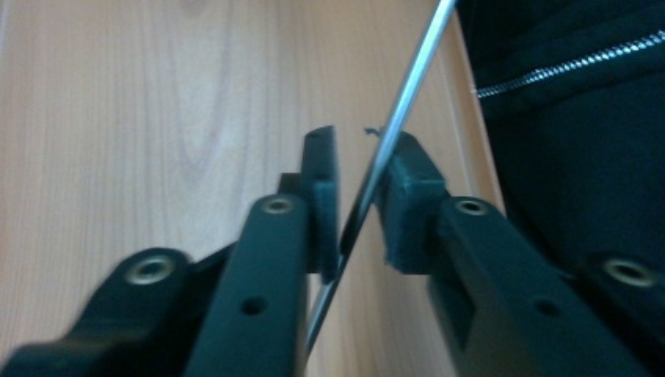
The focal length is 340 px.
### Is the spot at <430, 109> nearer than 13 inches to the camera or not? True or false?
True

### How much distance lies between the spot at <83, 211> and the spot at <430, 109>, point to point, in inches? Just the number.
7.2

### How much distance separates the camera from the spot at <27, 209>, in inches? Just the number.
6.7

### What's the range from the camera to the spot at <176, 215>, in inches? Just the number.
6.5

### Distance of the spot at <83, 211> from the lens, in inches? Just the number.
6.6

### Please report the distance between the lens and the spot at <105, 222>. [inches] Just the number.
6.6

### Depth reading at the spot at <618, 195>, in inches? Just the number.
6.0

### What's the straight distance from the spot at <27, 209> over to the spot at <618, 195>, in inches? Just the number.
11.2

